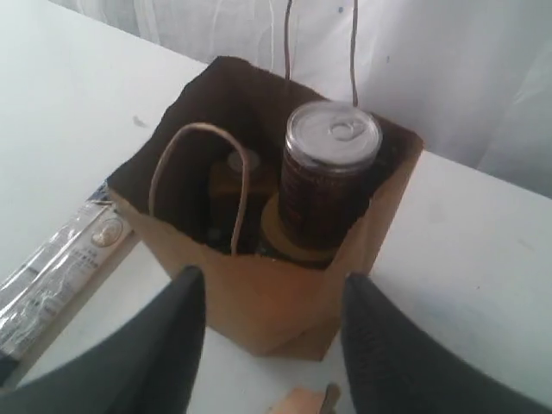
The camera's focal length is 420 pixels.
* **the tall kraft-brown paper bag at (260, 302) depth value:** 32.5 cm
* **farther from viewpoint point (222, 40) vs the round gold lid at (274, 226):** Point (222, 40)
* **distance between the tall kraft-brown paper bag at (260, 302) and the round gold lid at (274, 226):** 9.5 cm
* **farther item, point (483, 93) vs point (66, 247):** Point (483, 93)
